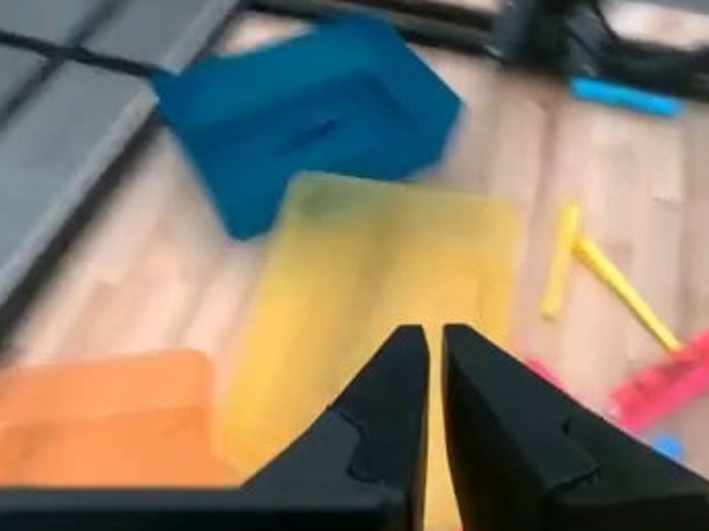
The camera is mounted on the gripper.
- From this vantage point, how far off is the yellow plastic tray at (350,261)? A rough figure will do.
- 0.60 metres
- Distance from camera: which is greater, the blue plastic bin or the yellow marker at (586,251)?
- the blue plastic bin
